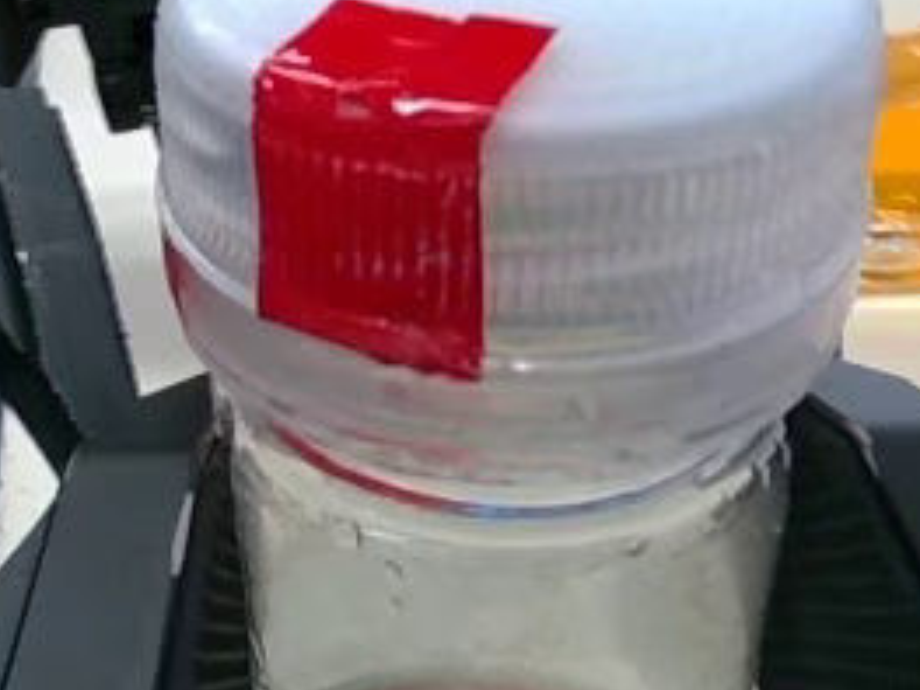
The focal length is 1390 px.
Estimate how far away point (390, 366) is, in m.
0.07
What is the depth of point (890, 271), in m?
0.38
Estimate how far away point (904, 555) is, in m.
0.07
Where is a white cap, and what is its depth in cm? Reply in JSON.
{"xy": [673, 194], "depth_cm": 6.2}
